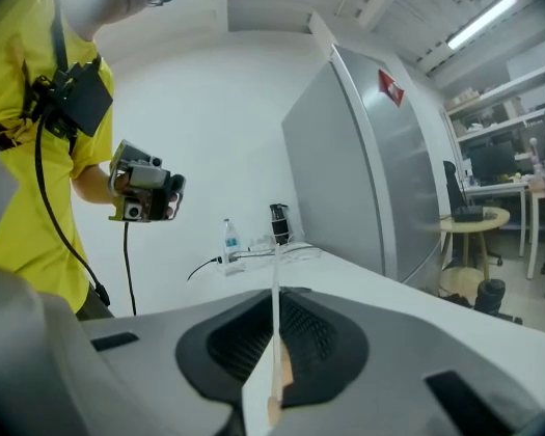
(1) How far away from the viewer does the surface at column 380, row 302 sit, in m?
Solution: The surface at column 380, row 302 sits about 0.254 metres away.
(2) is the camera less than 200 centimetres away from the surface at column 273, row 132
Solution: yes
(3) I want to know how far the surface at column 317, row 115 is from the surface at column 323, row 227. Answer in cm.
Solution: The distance is about 50.5 centimetres.
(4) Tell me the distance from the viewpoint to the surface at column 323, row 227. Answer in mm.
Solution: Looks like 726 millimetres.
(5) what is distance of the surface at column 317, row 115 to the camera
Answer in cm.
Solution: The depth is 56.7 centimetres.
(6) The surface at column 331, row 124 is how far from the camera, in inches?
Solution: The camera is 20.1 inches from the surface at column 331, row 124.
